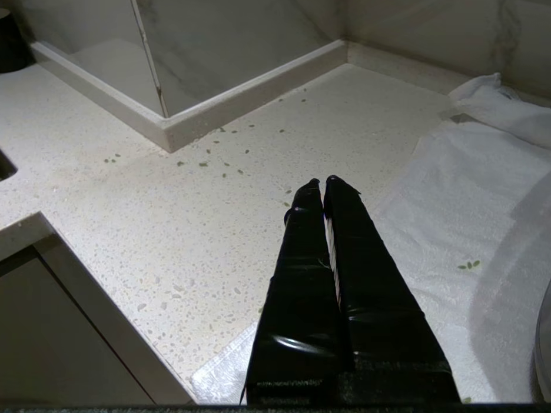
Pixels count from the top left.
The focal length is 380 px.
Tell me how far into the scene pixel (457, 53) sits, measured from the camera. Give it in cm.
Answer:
61.0cm.
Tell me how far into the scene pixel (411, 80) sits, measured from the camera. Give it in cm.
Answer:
67.0cm.
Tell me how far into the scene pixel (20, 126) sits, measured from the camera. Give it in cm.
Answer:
62.9cm.
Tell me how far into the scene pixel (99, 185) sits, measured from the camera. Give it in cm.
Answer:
50.8cm.
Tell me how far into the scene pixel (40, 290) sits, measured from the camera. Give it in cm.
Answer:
54.6cm.
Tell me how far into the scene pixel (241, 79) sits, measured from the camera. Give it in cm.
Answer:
60.5cm.
